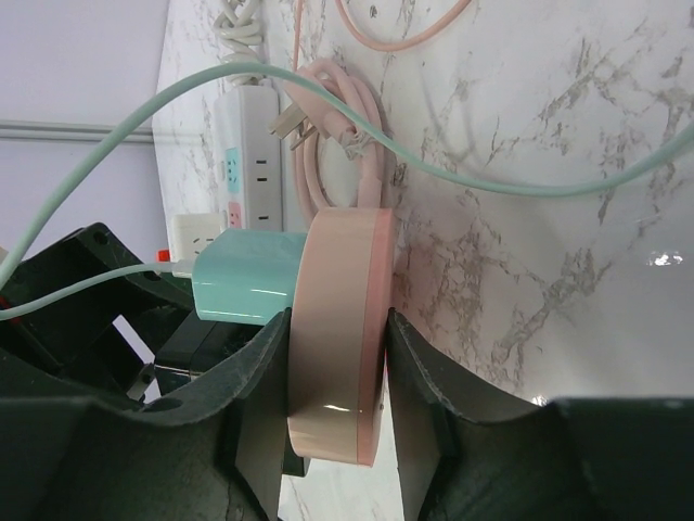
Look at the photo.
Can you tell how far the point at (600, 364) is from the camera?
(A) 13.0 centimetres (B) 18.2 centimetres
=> A
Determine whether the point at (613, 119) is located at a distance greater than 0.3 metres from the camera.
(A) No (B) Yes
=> A
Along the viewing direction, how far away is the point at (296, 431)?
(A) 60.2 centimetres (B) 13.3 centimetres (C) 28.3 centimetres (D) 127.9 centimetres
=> B
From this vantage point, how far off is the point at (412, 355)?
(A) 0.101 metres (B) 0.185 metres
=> A
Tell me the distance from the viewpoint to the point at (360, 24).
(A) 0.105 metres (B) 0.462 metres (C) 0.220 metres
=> C
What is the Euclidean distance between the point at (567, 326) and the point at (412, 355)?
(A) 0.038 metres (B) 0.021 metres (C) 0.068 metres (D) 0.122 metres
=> C
